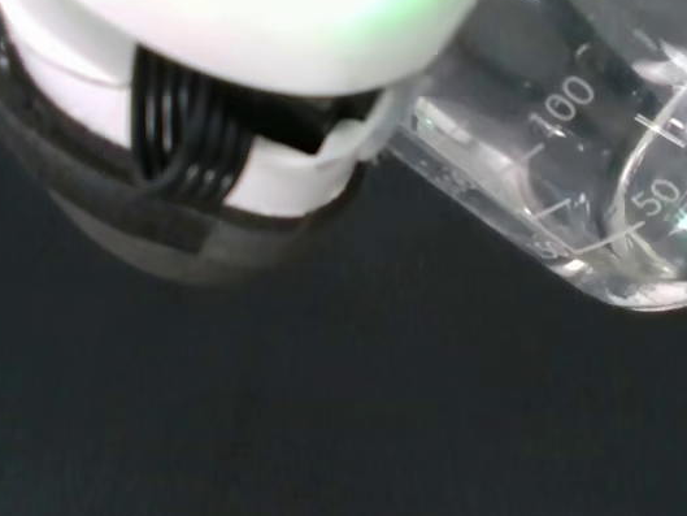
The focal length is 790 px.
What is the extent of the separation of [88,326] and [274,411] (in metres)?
0.07

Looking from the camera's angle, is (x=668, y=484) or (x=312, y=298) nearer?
(x=668, y=484)

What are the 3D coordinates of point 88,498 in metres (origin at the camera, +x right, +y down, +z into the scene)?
(-0.079, 0.075, 0.252)

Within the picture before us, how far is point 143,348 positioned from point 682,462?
0.548 ft

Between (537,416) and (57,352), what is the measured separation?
0.516ft

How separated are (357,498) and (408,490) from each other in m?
0.01

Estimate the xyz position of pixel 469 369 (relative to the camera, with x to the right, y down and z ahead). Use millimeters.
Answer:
(38, 34, 240)

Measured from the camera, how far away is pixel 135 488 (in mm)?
250

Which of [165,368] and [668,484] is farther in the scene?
[165,368]

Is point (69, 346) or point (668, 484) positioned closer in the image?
point (668, 484)

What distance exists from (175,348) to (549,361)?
119 millimetres

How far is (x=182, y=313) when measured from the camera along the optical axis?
0.869 ft

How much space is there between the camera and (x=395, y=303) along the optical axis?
9.86 inches

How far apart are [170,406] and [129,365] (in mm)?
21

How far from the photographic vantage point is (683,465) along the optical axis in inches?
8.65

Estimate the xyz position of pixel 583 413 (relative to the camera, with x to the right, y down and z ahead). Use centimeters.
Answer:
(6.9, 4.5, 22.9)

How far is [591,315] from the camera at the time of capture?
23.7 cm

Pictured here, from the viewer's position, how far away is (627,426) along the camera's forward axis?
0.23 metres

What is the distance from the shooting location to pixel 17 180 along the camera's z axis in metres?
0.29

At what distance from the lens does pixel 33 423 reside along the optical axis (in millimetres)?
264

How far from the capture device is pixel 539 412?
232mm
